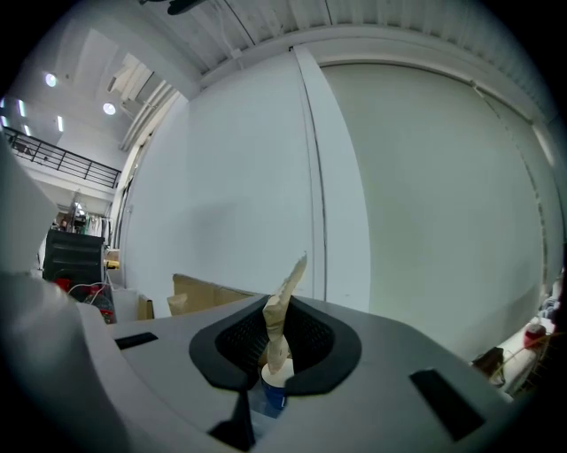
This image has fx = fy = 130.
Given the spot at pixel 286,128 and the spot at pixel 190,193, return the one closer to the camera. Answer: the spot at pixel 286,128
depth of the spot at pixel 368,258 Answer: 9.5 in
Depth reading at the spot at pixel 185,198? Answer: 20.0 in
Estimate the distance between the camera and the spot at pixel 404,188. Answer: 12.7 in
How far is the spot at pixel 375,225 from where the picture was taken? Answer: 13.4 in
